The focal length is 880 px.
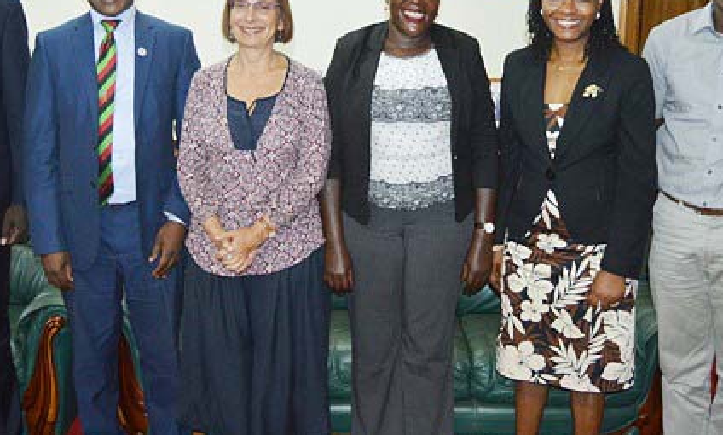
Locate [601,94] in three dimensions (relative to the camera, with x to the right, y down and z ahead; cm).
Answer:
(58, -30, 217)

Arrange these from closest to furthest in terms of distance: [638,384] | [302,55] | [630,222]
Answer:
[630,222]
[638,384]
[302,55]

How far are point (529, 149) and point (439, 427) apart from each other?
82 centimetres

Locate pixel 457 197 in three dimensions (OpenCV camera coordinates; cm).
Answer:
(25, -5, 231)

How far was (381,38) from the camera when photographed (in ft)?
7.53

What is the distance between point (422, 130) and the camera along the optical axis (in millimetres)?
2250

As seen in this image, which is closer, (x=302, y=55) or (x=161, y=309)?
(x=161, y=309)

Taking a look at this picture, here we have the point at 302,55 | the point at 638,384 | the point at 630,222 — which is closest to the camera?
the point at 630,222

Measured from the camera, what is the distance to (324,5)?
4.75 m

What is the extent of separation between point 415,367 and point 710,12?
121 cm

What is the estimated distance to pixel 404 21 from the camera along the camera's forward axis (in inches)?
87.6

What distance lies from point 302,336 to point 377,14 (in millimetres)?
2821

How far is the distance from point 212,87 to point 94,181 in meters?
0.42

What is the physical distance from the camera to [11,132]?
2449mm

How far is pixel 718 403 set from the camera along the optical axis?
2.47m

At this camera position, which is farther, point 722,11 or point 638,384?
point 638,384

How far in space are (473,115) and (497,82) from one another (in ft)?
8.25

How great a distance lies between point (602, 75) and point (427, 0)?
47 cm

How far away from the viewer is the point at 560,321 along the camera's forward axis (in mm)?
2311

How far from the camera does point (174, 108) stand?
2.41 meters

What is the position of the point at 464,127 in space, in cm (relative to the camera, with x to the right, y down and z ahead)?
(27, -23, 229)

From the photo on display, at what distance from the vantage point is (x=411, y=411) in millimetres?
2458
